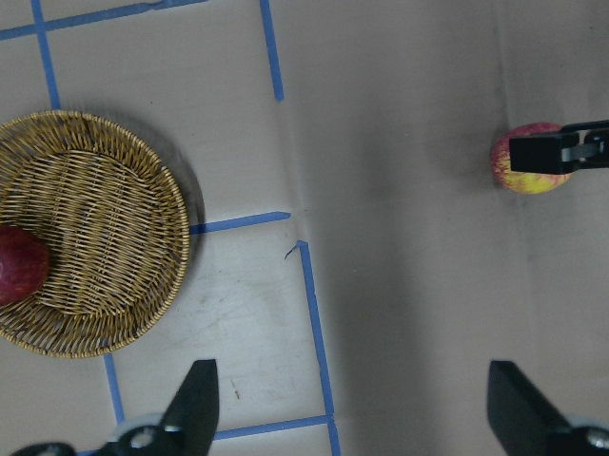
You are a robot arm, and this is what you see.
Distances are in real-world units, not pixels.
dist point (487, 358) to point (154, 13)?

The distance is about 512 mm.

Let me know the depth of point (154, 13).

Close to 449 mm.

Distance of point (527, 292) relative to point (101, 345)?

Approximately 460 mm.

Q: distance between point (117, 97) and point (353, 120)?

It's about 246 mm.

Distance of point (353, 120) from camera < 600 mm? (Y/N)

Y

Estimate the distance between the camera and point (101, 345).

Looks like 459 mm.

